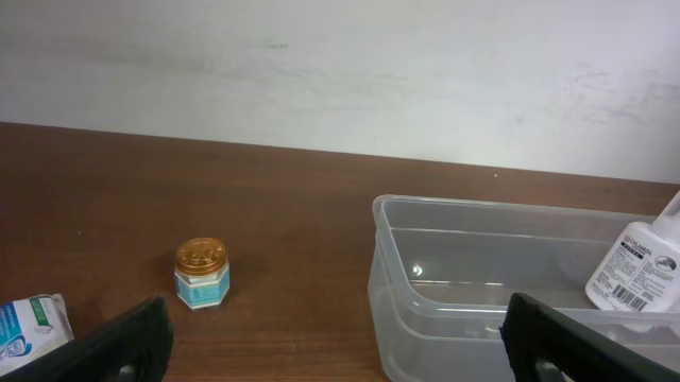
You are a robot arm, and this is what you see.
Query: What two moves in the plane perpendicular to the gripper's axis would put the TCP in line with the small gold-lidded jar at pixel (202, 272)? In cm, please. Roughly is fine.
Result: left by 11, down by 11
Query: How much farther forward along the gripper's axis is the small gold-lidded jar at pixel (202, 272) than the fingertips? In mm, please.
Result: 147
